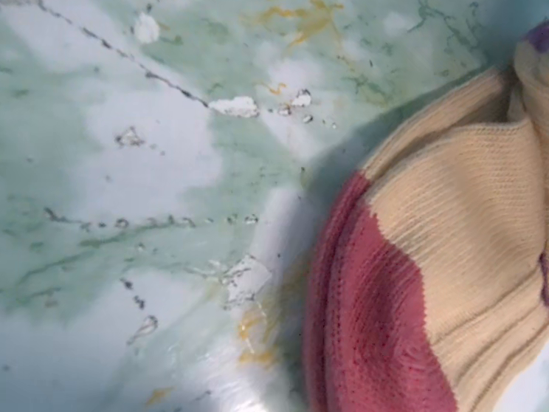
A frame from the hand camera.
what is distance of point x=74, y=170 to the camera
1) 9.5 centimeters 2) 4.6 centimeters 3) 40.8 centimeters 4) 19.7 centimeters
1
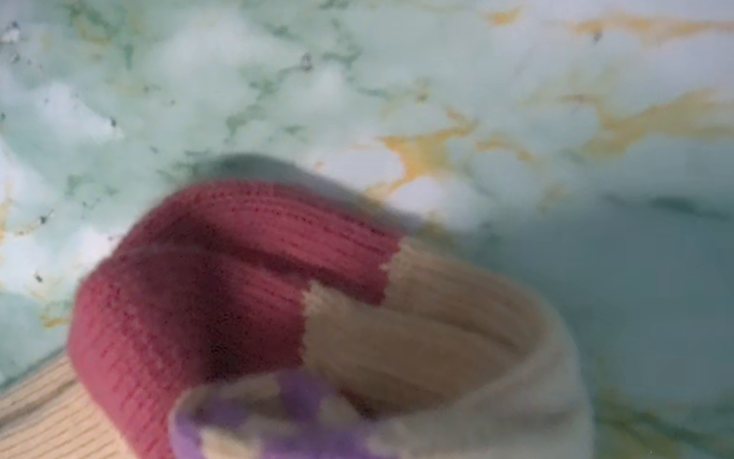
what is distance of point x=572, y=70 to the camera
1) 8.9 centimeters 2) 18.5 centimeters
1
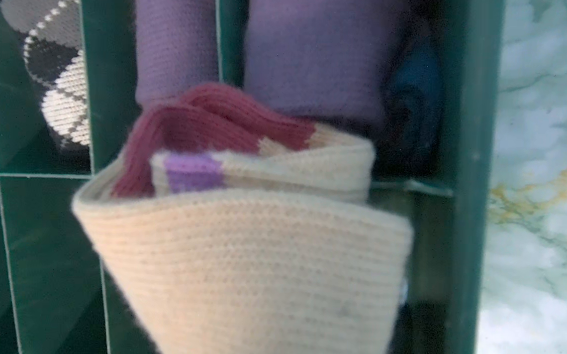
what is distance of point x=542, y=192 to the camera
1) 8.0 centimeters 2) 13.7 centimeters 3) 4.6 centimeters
2
